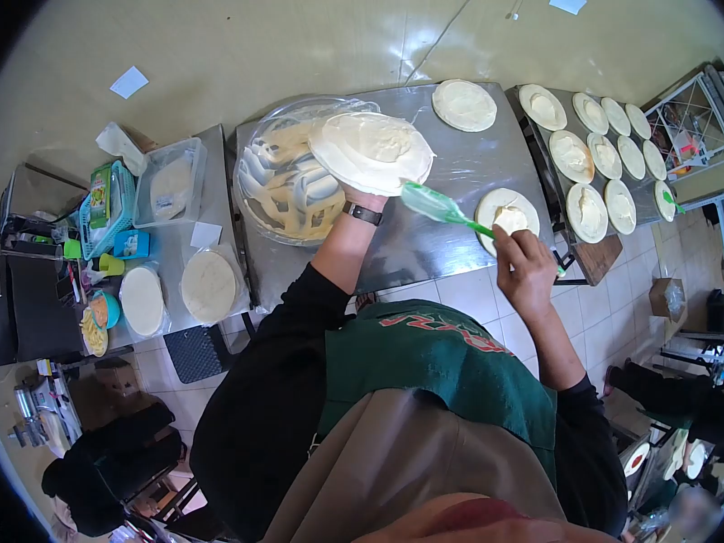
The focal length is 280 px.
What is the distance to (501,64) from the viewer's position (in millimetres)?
619

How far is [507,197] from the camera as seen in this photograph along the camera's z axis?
656 millimetres

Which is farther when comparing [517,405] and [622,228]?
[622,228]

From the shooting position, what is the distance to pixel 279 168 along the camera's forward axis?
0.713 m

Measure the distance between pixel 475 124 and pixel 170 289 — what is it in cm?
102.8

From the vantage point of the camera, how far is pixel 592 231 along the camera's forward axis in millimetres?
639

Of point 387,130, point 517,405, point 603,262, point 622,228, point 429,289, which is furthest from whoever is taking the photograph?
point 429,289

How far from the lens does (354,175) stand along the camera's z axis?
0.350 meters

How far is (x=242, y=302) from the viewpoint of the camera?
2.135ft

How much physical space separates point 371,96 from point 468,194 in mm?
415

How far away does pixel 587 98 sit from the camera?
2.173ft

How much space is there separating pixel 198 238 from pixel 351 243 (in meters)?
0.532

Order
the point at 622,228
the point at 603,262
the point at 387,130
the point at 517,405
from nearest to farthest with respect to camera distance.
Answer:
the point at 517,405, the point at 387,130, the point at 622,228, the point at 603,262

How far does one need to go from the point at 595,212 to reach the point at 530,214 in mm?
279

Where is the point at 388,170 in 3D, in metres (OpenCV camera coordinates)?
(0.036, -0.140, 0.365)

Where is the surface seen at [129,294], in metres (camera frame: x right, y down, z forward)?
(-0.764, 0.077, 0.669)

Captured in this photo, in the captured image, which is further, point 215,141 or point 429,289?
point 429,289

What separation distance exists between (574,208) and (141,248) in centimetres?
133.8

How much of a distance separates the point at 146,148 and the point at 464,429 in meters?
1.051

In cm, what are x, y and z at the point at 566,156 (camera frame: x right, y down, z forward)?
(65.0, -37.2, 65.4)

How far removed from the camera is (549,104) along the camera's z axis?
658 mm

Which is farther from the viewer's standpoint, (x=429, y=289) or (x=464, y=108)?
(x=429, y=289)

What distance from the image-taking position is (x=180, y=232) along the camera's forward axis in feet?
2.314
